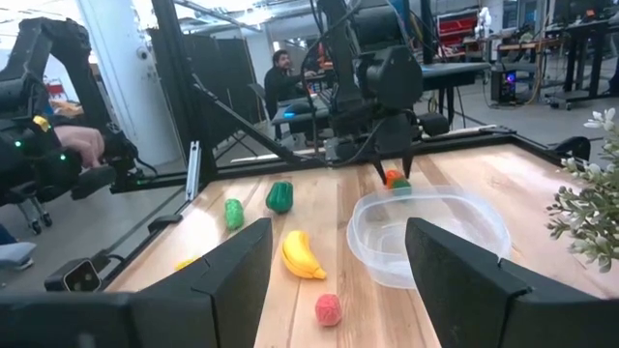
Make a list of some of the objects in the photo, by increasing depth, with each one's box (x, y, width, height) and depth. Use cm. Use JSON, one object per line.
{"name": "green leafy plant", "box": [546, 108, 73, 165], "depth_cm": 19.7}
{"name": "red ball", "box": [315, 294, 26, 33], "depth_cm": 30.2}
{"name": "yellow banana", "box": [281, 230, 45, 49], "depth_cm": 38.5}
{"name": "clear plastic container", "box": [347, 187, 164, 102], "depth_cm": 44.3}
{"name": "green pepper", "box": [224, 199, 20, 32], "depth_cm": 54.5}
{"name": "green pepper", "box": [266, 182, 27, 32], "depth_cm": 54.7}

